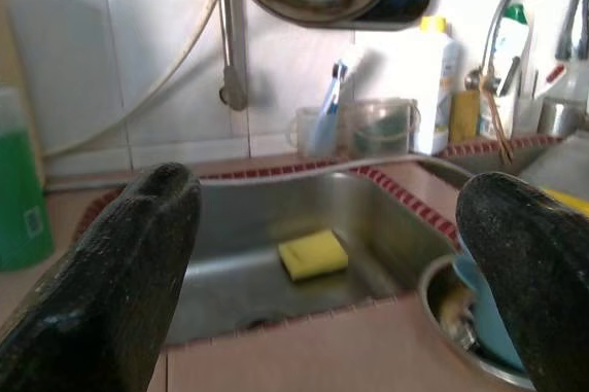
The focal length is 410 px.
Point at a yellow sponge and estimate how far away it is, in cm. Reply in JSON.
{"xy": [313, 254], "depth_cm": 63.9}
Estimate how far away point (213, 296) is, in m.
0.593
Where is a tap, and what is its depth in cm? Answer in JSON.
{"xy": [579, 35], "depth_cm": 60.2}
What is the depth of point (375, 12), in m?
0.654
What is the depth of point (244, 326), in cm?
53.9
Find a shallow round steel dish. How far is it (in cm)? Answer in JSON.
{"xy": [448, 300], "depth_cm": 32.9}
